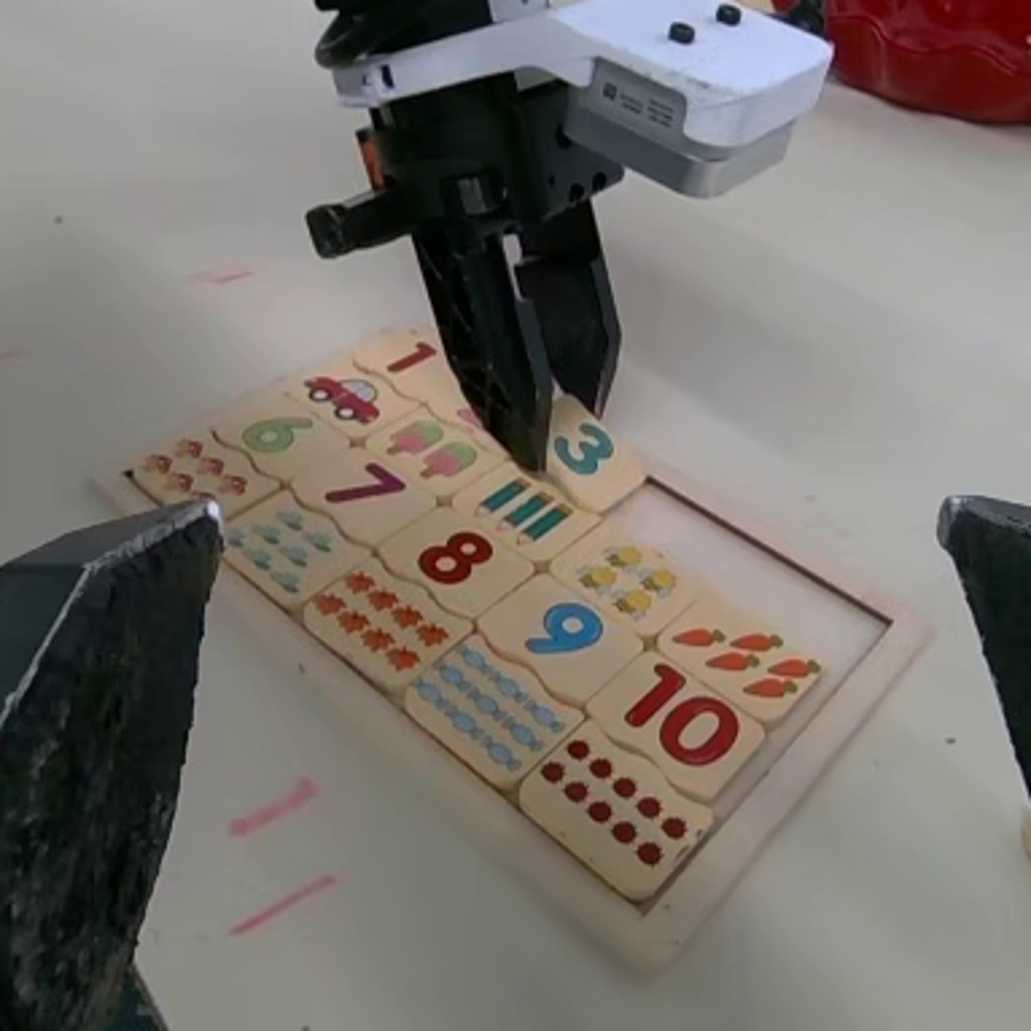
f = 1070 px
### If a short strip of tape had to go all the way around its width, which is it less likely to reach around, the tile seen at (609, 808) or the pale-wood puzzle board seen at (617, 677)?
The pale-wood puzzle board

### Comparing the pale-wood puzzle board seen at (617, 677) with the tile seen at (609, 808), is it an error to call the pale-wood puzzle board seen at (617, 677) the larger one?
No

